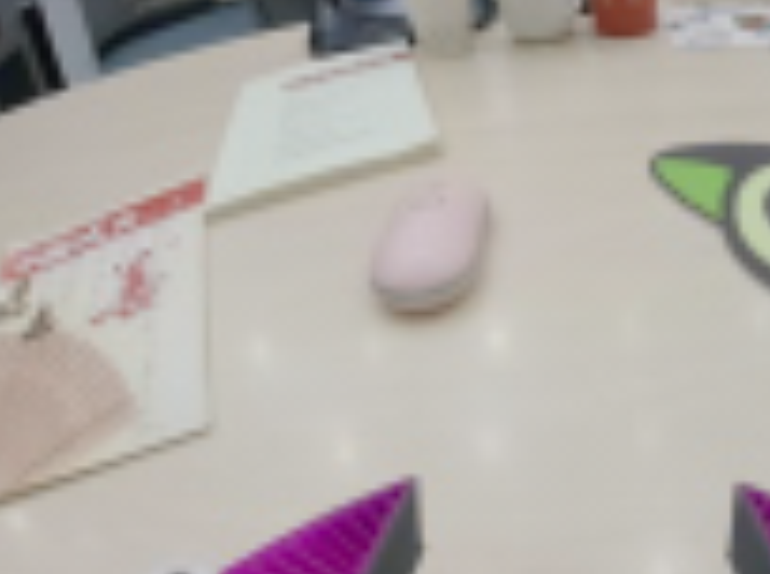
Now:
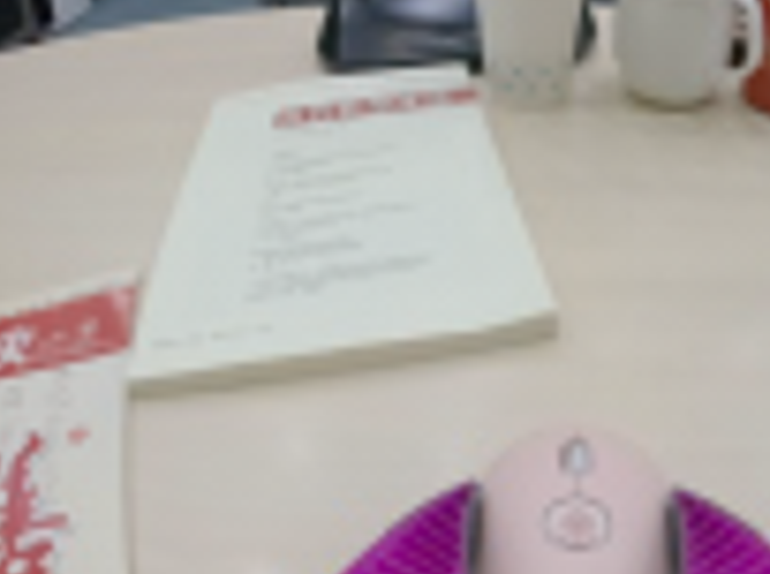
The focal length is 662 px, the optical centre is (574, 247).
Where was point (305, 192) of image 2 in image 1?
[305, 116]
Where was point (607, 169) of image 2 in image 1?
[490, 81]
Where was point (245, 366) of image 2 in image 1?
[273, 190]
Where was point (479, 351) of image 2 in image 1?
[400, 167]
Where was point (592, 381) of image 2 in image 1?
[459, 170]
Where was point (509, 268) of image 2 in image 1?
[418, 127]
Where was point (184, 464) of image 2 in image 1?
[238, 239]
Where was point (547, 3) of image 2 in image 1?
out of view
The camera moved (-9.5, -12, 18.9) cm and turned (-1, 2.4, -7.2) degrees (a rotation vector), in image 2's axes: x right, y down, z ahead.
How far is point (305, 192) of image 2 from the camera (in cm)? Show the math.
Match in image 1: (305, 116)
Lens distortion: too large to triangulate
Estimated depth ≈ 31.7 cm
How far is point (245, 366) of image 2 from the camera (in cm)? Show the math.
Match in image 1: (273, 190)
Lens distortion: too large to triangulate
Estimated depth ≈ 22.9 cm
